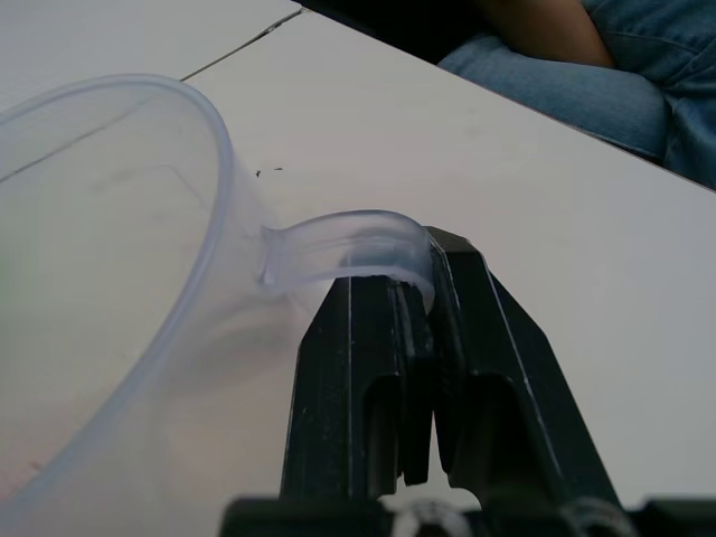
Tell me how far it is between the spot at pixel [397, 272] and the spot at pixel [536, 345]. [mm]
24
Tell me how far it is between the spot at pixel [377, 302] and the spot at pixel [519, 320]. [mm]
21
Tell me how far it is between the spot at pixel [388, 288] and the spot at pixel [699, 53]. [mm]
559
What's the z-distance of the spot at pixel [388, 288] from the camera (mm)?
70
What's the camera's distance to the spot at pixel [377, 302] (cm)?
6.8
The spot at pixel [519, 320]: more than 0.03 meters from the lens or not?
Yes
